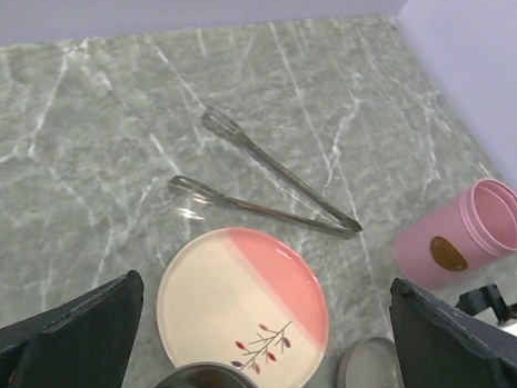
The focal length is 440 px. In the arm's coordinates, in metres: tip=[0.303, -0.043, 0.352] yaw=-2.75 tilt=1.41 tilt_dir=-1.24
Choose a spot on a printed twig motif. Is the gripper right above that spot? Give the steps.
Printed twig motif: at (264, 347)
Going straight down, the gripper lands at: (166, 382)
Gap right in the picture ≈ 0.128 m
Gap up in the picture ≈ 0.076 m
Picture right, in the arm's axes = (cos(yaw), sin(yaw)) = (cos(-2.75), sin(-2.75)) = (-0.924, -0.382)
Picture up, in the arm's axes = (-sin(yaw), cos(yaw)) = (0.382, -0.924)
Move = gap right × picture right + gap up × picture up = 0.128 × (-0.924, -0.382) + 0.076 × (0.382, -0.924) = (-0.089, -0.119) m
Target = tip + move = (0.303, -0.043) + (-0.089, -0.119) = (0.214, -0.162) m
Length of the move = √((-0.089)² + (-0.119)²) = 0.149 m
Lined up (within 0.02 m)? 0.149 ≥ 0.02, so no
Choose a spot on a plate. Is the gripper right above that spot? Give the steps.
Plate: at (241, 311)
Going straight down, the gripper lands at: (166, 382)
Gap right in the picture ≈ 0.097 m
Gap up in the picture ≈ 0.112 m
Picture right, in the arm's axes = (cos(yaw), sin(yaw)) = (cos(-2.75), sin(-2.75)) = (-0.924, -0.382)
Picture up, in the arm's axes = (-sin(yaw), cos(yaw)) = (0.382, -0.924)
Move = gap right × picture right + gap up × picture up = 0.097 × (-0.924, -0.382) + 0.112 × (0.382, -0.924) = (-0.047, -0.141) m
Target = tip + move = (0.303, -0.043) + (-0.047, -0.141) = (0.256, -0.184) m
Length of the move = √((-0.047)² + (-0.141)²) = 0.149 m
Lined up (within 0.02 m)? 0.149 ≥ 0.02, so no
